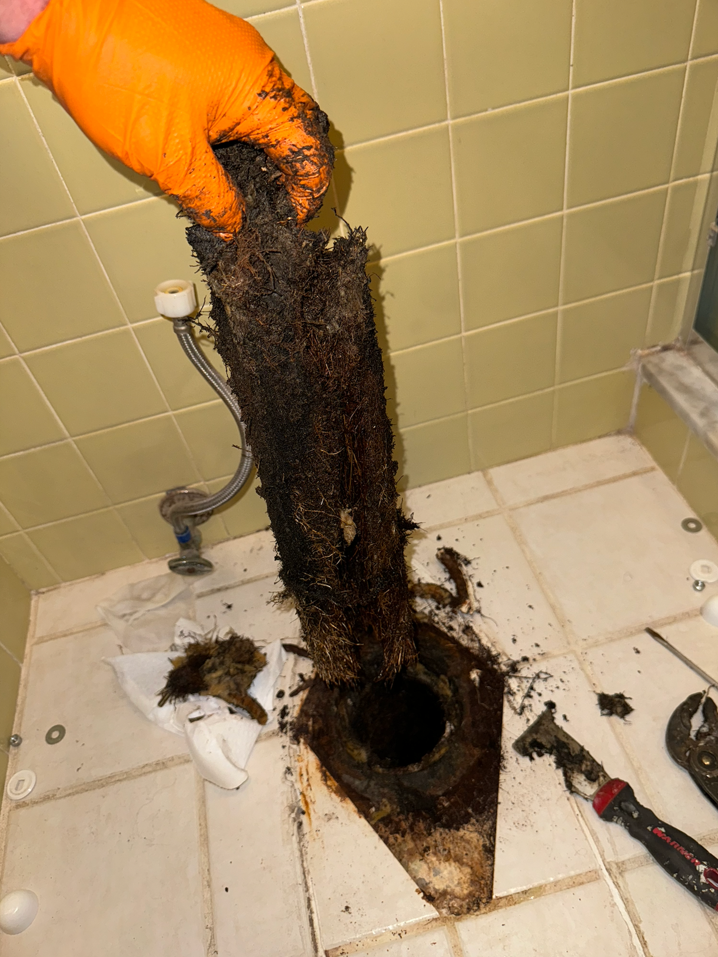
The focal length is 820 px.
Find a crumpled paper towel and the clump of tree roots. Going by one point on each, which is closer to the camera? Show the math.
Crumpled paper towel: pixel (200, 712), depth ≈ 79.9 cm
Clump of tree roots: pixel (313, 416), depth ≈ 60.3 cm
Depths: 60.3 < 79.9
Answer: clump of tree roots
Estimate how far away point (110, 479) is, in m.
0.887
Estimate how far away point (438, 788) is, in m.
0.734
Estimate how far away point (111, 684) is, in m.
0.862
